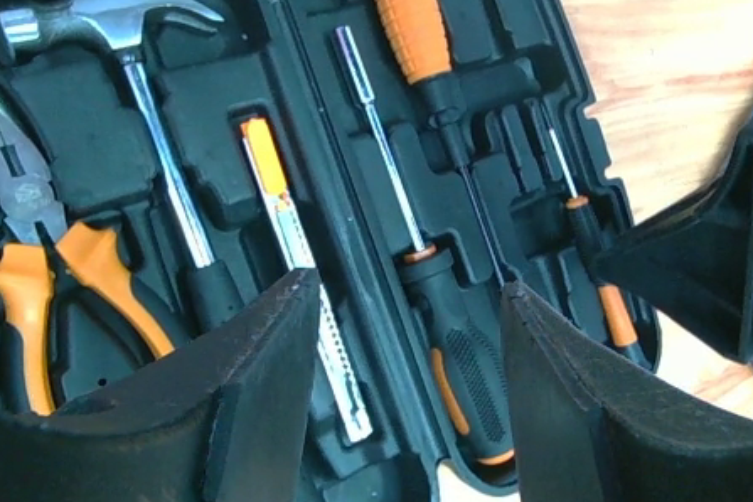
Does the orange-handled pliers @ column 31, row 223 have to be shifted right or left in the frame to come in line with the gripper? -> right
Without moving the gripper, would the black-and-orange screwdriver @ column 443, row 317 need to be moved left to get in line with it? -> yes
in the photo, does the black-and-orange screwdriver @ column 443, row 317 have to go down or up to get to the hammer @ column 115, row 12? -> up
